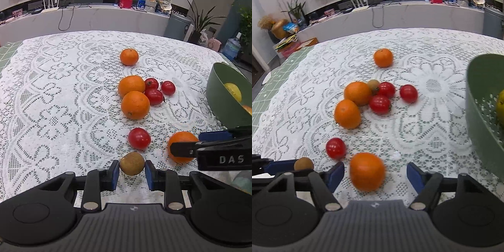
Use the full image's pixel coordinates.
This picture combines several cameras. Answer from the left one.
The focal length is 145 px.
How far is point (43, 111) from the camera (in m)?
0.210
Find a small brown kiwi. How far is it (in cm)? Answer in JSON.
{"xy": [132, 163], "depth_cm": 14.3}
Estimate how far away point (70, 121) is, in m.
0.212
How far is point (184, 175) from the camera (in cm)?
20.2
